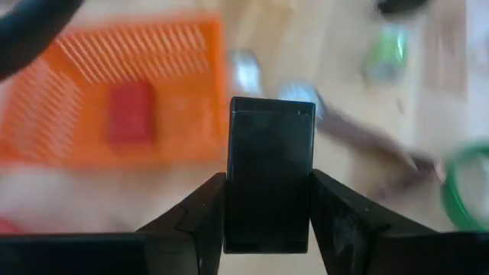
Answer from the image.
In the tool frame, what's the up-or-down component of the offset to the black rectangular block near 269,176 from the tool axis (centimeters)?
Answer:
0.9cm up
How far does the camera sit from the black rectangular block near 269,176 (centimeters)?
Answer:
approx. 9.6cm
